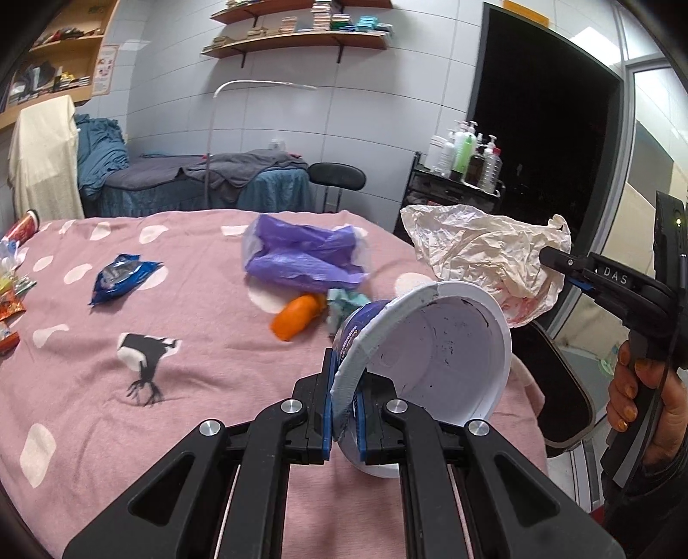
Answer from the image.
Measured from the camera, the surface at <345, 139> is 1.3 m away.
The extra depth of the surface at <349, 113> over the surface at <559, 259> is 1.1 m.
Along the camera's viewing axis, the surface at <431, 277> is 0.4 m out.
The distance separating the surface at <345, 139> and the surface at <431, 277> is roughly 1.3 m.
